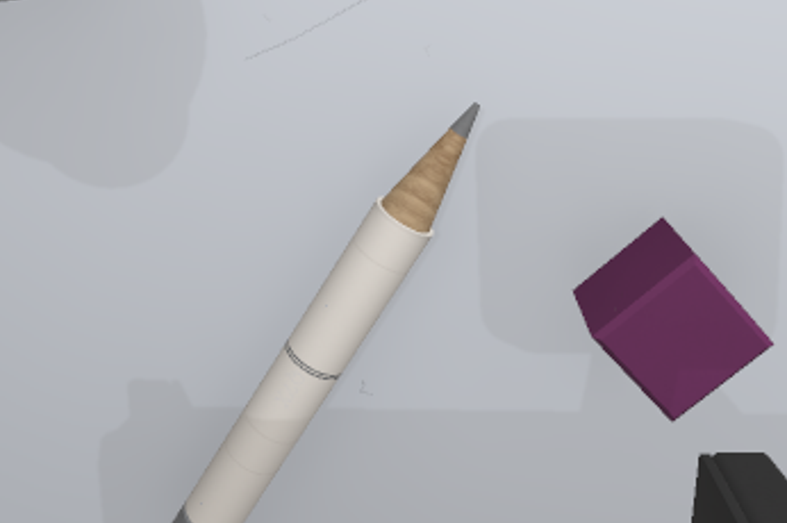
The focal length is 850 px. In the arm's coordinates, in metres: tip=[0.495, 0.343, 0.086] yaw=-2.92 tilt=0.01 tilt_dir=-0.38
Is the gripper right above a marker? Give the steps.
Marker: pixel (315, 355)
Spot straight below the gripper: (373, 321)
Gap right in the image ≈ -0.011 m
Gap up in the image ≈ -0.002 m
Image right, in the arm's axes = (cos(yaw), sin(yaw)) = (cos(-2.92), sin(-2.92)) = (-0.976, -0.220)
Image up, in the arm's axes = (-sin(yaw), cos(yaw)) = (0.220, -0.976)
Move = gap right * image right + gap up * image up = -0.011 * (-0.976, -0.220) + (-0.002) * (0.220, -0.976) = (0.010, 0.004) m
Goal = tip + move = (0.495, 0.343) + (0.010, 0.004) = (0.505, 0.347) m
Length of the move = sqrt(0.010^2 + 0.004^2) = 0.011 m
Lined up (within 0.02 m)? 0.011 < 0.02, so yes
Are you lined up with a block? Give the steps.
Block: pixel (667, 321)
Spot straight below the gripper: (373, 321)
Gap right in the image ≈ 0.057 m
Gap up in the image ≈ 0.012 m
Image right, in the arm's axes = (cos(yaw), sin(yaw)) = (cos(-2.92), sin(-2.92)) = (-0.976, -0.220)
Image up, in the arm's axes = (-sin(yaw), cos(yaw)) = (0.220, -0.976)
Move = gap right * image right + gap up * image up = 0.057 * (-0.976, -0.220) + 0.012 * (0.220, -0.976) = (-0.053, -0.024) m
Goal = tip + move = (0.495, 0.343) + (-0.053, -0.024) = (0.442, 0.319) m
Length of the move = sqrt((-0.053)^2 + (-0.024)^2) = 0.058 m
Lined up (within 0.02 m)? 0.058 >= 0.02, so no
